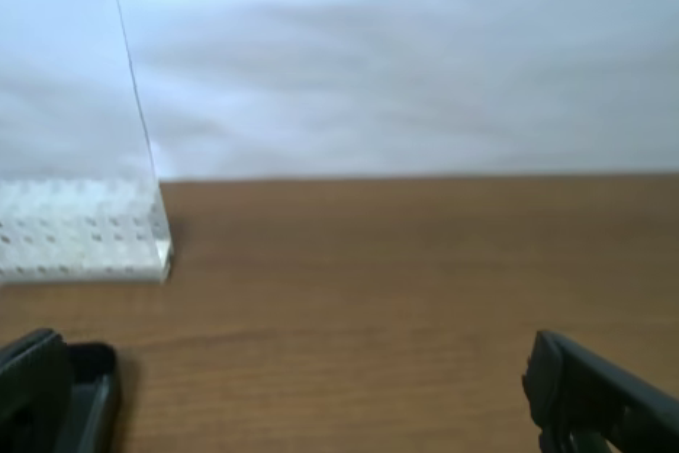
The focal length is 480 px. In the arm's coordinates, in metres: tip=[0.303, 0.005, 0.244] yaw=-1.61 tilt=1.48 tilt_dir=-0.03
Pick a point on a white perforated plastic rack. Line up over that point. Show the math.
White perforated plastic rack: at (55, 230)
Where the gripper would land: below the image
Offset right in the image ≈ -0.241 m
Offset up in the image ≈ 0.295 m
Image right, in the arm's axes = (cos(yaw), sin(yaw)) = (cos(-1.61), sin(-1.61)) = (-0.039, -0.999)
Image up, in the arm's axes = (-sin(yaw), cos(yaw)) = (0.999, -0.039)
Move = offset right × image right + offset up × image up = -0.241 × (-0.039, -0.999) + 0.295 × (0.999, -0.039) = (0.304, 0.229) m
Goal = tip + move = (0.303, 0.005) + (0.304, 0.229) = (0.607, 0.234) m
Length of the move = √(0.304² + 0.229²) = 0.381 m
Lined up already (within 0.02 m)? 0.381 ≥ 0.02, so no
